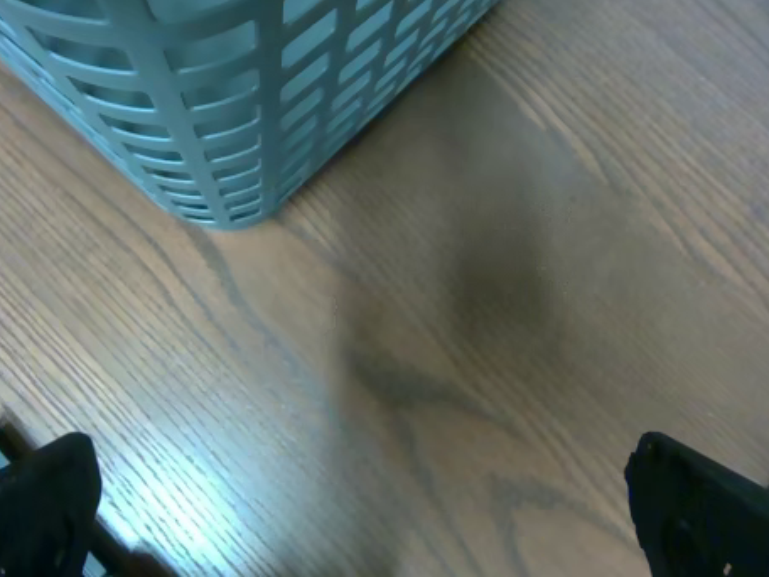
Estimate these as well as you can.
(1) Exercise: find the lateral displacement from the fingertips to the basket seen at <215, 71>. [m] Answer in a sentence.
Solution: The side offset from the fingertips to the basket seen at <215, 71> works out to 0.041 m left.
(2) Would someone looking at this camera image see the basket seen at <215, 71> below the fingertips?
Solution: No.
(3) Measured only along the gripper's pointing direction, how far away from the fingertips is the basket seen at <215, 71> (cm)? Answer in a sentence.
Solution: The fingertips would draw level with the basket seen at <215, 71> after a forward move of 9.6 cm.
